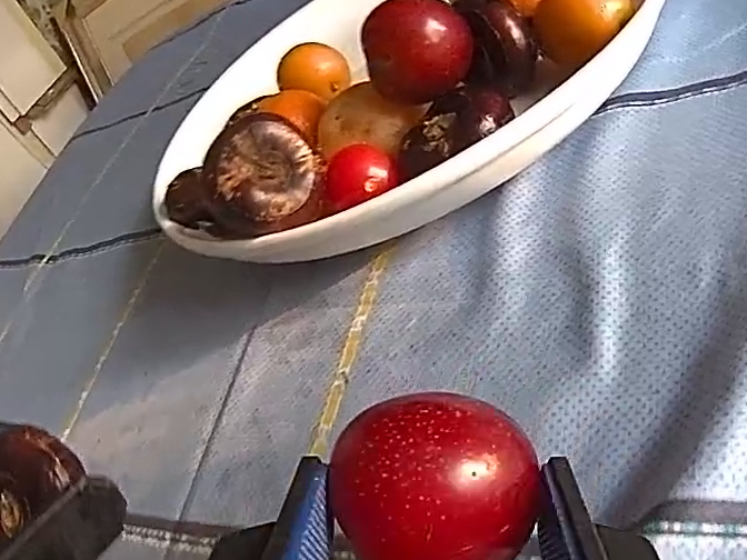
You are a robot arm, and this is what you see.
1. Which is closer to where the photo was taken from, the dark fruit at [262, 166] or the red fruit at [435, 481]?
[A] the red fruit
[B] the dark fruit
[A] the red fruit
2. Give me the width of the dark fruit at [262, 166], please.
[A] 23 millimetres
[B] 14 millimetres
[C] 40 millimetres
[C] 40 millimetres
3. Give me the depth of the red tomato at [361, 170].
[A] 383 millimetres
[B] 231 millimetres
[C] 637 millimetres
[B] 231 millimetres
